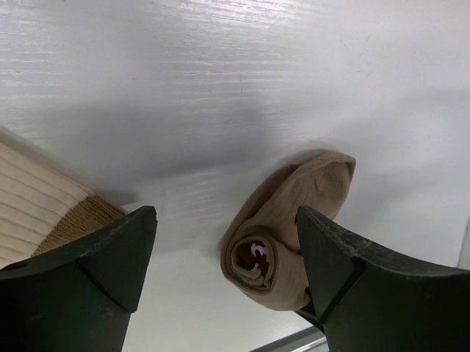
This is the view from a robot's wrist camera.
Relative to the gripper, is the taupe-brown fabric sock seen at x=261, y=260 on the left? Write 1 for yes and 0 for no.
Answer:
0
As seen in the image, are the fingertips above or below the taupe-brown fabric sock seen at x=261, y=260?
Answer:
above
